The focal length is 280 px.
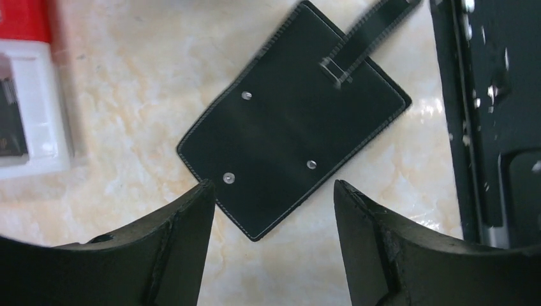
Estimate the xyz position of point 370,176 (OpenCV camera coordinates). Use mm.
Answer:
(70, 18, 202)

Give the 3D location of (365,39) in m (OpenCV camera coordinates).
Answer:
(0.058, -0.072, 0.175)

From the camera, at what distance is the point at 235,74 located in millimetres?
226

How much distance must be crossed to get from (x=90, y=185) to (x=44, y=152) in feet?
0.186

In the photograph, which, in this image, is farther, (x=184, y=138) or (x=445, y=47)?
(x=184, y=138)

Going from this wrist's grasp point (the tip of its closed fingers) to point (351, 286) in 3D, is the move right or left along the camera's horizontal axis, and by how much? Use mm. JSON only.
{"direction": "right", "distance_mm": 33}

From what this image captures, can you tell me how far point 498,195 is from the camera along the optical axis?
176mm

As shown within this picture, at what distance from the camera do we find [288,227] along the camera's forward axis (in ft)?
0.746

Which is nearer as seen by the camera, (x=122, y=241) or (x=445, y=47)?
(x=122, y=241)

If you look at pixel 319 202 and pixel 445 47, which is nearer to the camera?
pixel 445 47

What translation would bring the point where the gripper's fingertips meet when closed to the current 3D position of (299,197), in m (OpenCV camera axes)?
(0.019, 0.015, 0.061)

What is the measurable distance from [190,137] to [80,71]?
0.157 m

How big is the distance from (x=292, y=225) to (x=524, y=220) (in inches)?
6.01

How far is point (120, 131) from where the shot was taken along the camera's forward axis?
0.891 ft

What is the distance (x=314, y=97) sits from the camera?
196 millimetres

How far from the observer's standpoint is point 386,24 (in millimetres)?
173

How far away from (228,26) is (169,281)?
19.8 cm

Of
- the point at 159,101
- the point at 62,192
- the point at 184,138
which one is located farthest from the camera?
the point at 62,192

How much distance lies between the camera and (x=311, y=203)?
8.61 inches

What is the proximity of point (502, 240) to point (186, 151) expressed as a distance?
23.6 centimetres

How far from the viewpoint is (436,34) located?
0.179 m

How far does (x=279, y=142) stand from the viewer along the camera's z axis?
0.212m

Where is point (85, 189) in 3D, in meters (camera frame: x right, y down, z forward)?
(-0.207, 0.040, 0.297)

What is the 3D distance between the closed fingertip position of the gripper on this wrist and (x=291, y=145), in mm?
67

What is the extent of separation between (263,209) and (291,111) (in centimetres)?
7.9

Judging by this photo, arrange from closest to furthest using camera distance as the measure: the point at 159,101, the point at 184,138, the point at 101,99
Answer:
the point at 184,138 < the point at 159,101 < the point at 101,99

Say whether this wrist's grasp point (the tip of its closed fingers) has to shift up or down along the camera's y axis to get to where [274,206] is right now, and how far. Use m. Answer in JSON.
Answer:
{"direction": "down", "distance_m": 0.022}
